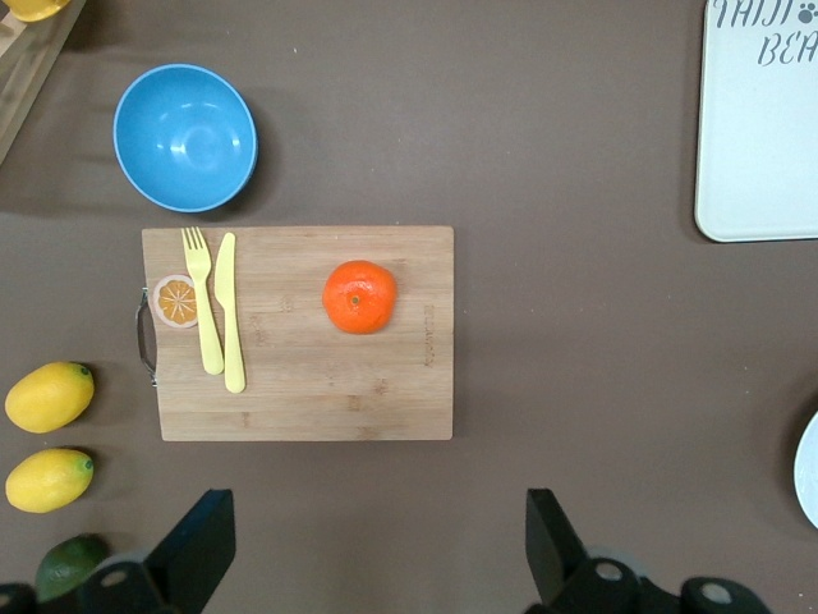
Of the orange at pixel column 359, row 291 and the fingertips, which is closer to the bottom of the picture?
the fingertips
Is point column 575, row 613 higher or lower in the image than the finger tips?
lower
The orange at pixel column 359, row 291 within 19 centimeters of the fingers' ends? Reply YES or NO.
NO
